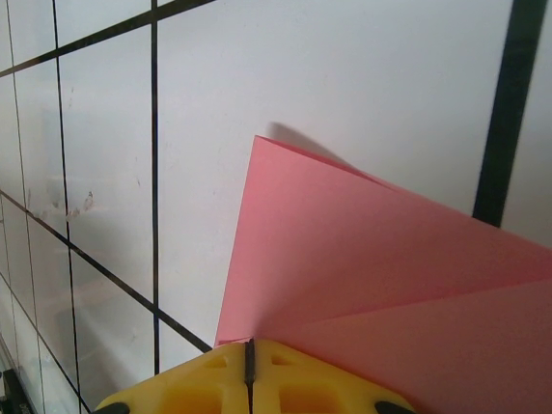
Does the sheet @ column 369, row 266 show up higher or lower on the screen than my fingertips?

higher

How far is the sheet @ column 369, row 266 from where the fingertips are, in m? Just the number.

0.042

